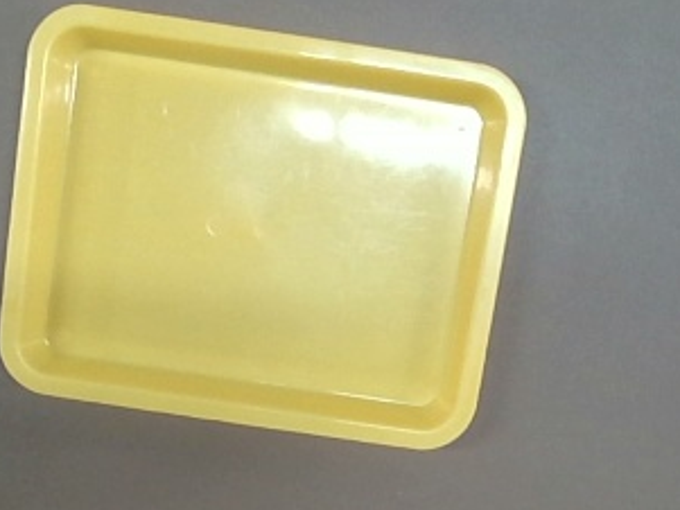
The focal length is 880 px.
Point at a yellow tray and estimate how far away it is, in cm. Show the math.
Location: (260, 220)
Edge pixels: (13, 192), (500, 263)
Apparent span = √((500 − 13)² + (263 − 192)²) = 492 px
Actual span ≈ 33.1 cm
Depth = focal length × actual span / apparent span = 880 × 33.1 / 492 = 59.2 cm
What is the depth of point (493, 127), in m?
0.590
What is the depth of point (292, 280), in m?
0.618
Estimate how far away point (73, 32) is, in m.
0.575
